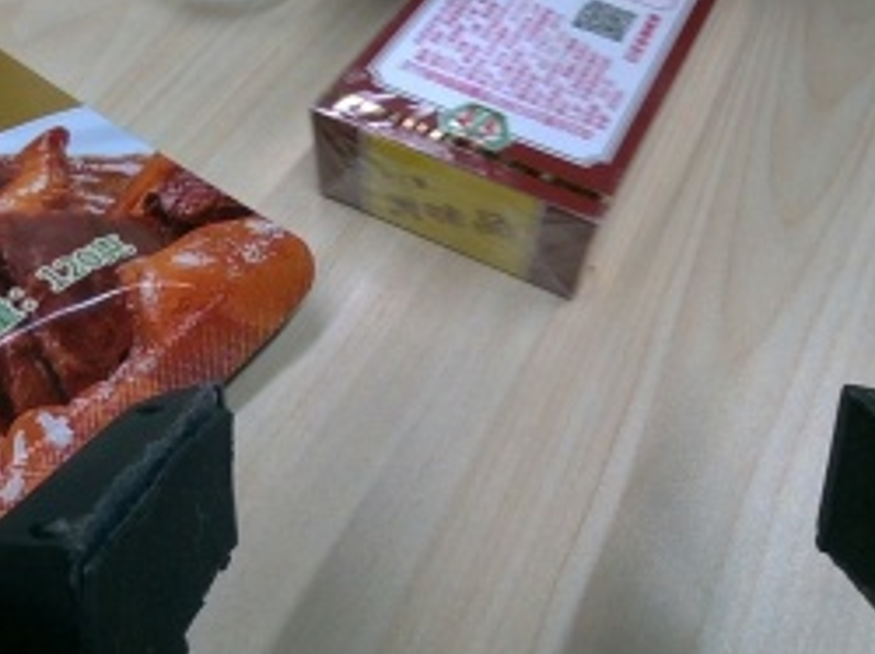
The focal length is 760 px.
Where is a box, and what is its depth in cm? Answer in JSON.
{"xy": [484, 117], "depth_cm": 14.3}
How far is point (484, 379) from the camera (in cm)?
14.2
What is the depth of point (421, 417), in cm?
13.7
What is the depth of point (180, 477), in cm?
7.8
